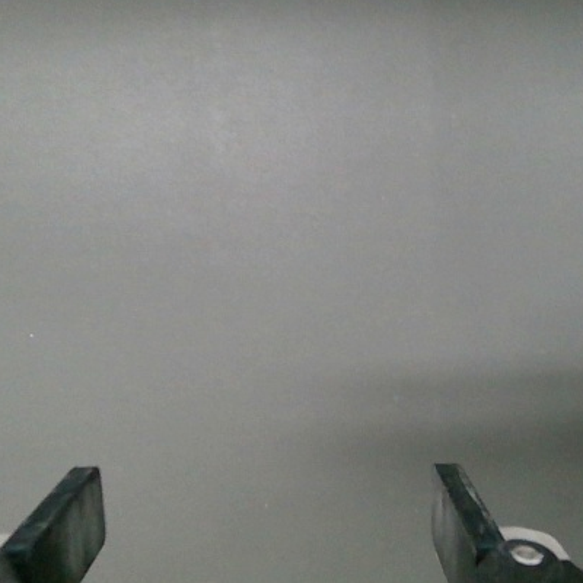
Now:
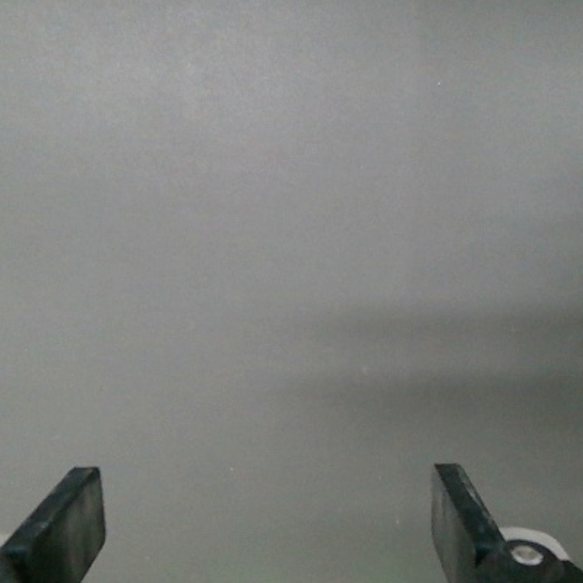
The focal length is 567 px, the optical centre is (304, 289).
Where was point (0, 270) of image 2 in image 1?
[39, 311]
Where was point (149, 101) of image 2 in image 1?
[179, 145]
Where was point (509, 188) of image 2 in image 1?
[527, 212]
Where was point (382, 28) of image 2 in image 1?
[396, 68]
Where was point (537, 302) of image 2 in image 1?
[563, 323]
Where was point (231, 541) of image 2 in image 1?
[267, 578]
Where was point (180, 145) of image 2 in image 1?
[208, 185]
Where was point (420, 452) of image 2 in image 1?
hidden
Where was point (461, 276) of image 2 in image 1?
[485, 300]
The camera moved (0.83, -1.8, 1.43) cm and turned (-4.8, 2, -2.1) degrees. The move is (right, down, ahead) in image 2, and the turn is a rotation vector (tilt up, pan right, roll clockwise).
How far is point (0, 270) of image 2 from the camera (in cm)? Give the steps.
Match in image 1: (39, 311)
Lens distortion: small
Corrected for the turn = (39, 311) rotated by (4.8, -2, 2.1) degrees = (14, 253)
Shift in y = 253 - 270 = -17 px
Pixels from centre = 253 - 289 = -36 px
Depth = (focal length * move down - pixels from centre * move ahead) / shift = (567 * (-1.8) - (-36) * 1.43) / (-17) = (-1020.6 - (-51.48)) / (-17) = -969.12 / (-17) = 57.0 cm
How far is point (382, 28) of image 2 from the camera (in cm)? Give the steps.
Match in image 1: (396, 68)
Lens distortion: small
Corrected for the turn = (396, 68) rotated by (4.8, -2, 2.1) degrees = (388, 16)
Shift in y = 16 - 28 = -12 px
Pixels from centre = 16 - 289 = -273 px
Depth = (focal length * move down - pixels from centre * move ahead) / shift = (567 * (-1.8) - (-273) * 1.43) / (-12) = (-1020.6 - (-390.39)) / (-12) = -630.21 / (-12) = 52.5 cm
